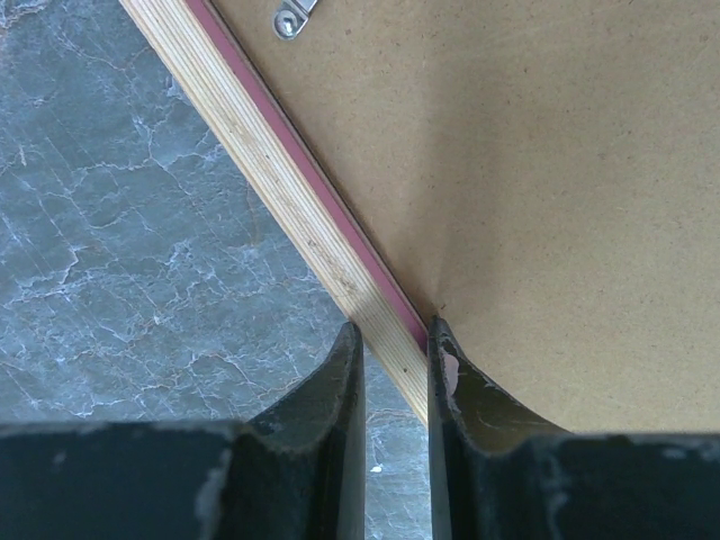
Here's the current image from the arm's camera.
Camera-to-pixel <538, 325> range? Use centimeters. -> 15.0
Camera-to-pixel <423, 258> range? Use centimeters. -> 15.0
Camera-to-pixel <270, 96> range? Use centimeters. -> 13.8
